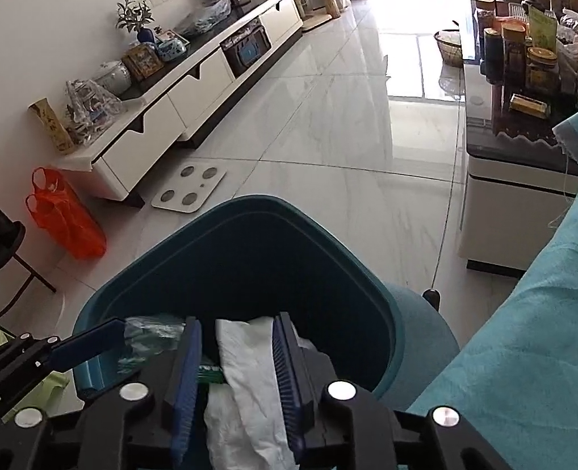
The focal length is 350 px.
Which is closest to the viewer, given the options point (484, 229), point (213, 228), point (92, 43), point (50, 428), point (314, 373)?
point (50, 428)

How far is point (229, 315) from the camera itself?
13.08 inches

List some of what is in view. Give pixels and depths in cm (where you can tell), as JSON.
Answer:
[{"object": "wrapper", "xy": [155, 331]}, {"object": "bin", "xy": [346, 280], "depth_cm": 22.6}, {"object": "crumpled white tissue", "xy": [252, 416]}]

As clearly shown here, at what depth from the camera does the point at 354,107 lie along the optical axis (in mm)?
1592

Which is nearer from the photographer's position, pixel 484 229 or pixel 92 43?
pixel 484 229

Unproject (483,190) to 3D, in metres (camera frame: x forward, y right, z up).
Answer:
(0.658, 0.418, 0.094)

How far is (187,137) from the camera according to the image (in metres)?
1.661

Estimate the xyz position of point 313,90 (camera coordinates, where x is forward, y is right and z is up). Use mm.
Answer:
(1805, 155, 791)

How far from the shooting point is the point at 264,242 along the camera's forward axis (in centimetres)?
28.8

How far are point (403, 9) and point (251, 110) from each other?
179.6cm

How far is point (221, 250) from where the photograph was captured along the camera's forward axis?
289 mm

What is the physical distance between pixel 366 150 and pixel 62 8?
161.2 cm

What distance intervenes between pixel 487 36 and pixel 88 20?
5.806 feet

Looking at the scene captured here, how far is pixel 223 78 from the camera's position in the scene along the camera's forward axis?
1803mm

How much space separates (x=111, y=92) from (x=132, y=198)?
1.818 ft

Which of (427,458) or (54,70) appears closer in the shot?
(427,458)

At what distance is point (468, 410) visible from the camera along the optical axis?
9.8 cm

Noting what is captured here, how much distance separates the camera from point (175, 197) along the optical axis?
1495 millimetres
